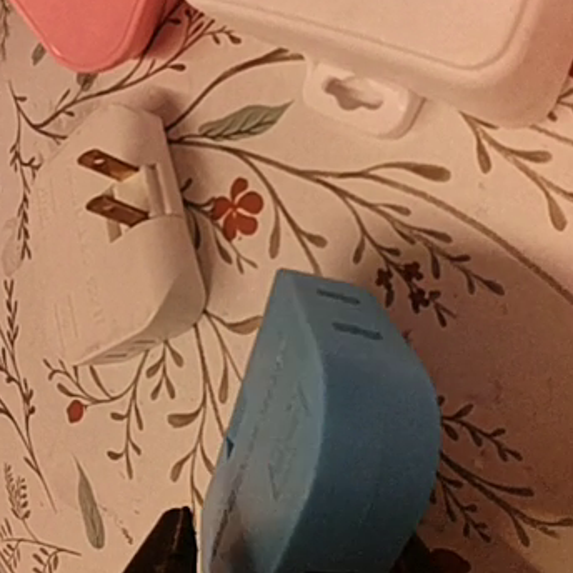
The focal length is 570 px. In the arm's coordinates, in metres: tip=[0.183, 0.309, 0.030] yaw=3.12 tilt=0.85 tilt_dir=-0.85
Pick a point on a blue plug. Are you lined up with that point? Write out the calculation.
Blue plug: at (320, 460)
Spot straight below the gripper: (280, 531)
Offset right in the image ≈ 0.027 m
Offset up in the image ≈ 0.022 m
Image right, in the arm's axes = (cos(yaw), sin(yaw)) = (cos(3.12), sin(3.12)) = (-1.000, 0.022)
Image up, in the arm's axes = (-sin(yaw), cos(yaw)) = (-0.022, -1.000)
Move = offset right · image right + offset up · image up = 0.027 · (-1.000, 0.022) + 0.022 · (-0.022, -1.000) = (-0.027, -0.021) m
Goal = tip + move = (0.183, 0.309) + (-0.027, -0.021) = (0.156, 0.288) m
Length of the move = √((-0.027)² + (-0.021)²) = 0.034 m
Lined up (within 0.02 m)? 0.034 ≥ 0.02, so no
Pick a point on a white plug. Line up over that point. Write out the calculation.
White plug: at (120, 244)
Spot straight below the gripper: (280, 531)
Offset right in the image ≈ -0.052 m
Offset up in the image ≈ 0.058 m
Image right, in the arm's axes = (cos(yaw), sin(yaw)) = (cos(3.12), sin(3.12)) = (-1.000, 0.022)
Image up, in the arm's axes = (-sin(yaw), cos(yaw)) = (-0.022, -1.000)
Move = offset right · image right + offset up · image up = -0.052 · (-1.000, 0.022) + 0.058 · (-0.022, -1.000) = (0.051, -0.059) m
Goal = tip + move = (0.183, 0.309) + (0.051, -0.059) = (0.234, 0.250) m
Length of the move = √(0.051² + (-0.059)²) = 0.078 m
Already lined up (within 0.02 m)? 0.078 ≥ 0.02, so no
